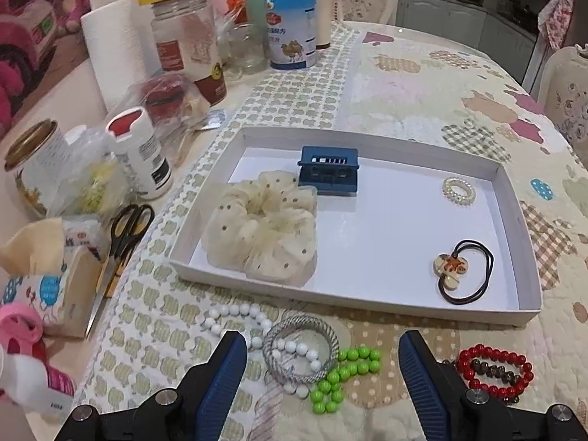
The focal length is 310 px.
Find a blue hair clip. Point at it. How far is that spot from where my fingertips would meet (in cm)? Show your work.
Where the fingertips would meet: pixel (323, 337), depth ~ 13.1 cm
Blue hair clip: pixel (327, 170), depth ~ 32.1 cm
Forward = object depth - fingertip depth = 32.1 - 13.1 = 19.0 cm
Right of the fingertips ~ 0.5 cm
Down from the fingertips ~ -12.8 cm
Straight-line distance = sqrt(forward**2 + right**2 + down**2) = sqrt(19.0**2 + 0.5**2 + (-12.8)**2) = 22.9 cm
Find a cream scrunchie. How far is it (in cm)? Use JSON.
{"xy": [264, 227], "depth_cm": 27.1}
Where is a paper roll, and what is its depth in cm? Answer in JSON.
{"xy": [117, 52], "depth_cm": 29.3}
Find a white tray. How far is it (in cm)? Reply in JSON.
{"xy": [518, 222], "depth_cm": 28.6}
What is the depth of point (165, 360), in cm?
22.8
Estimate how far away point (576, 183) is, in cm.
37.3
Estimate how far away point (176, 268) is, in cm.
25.2
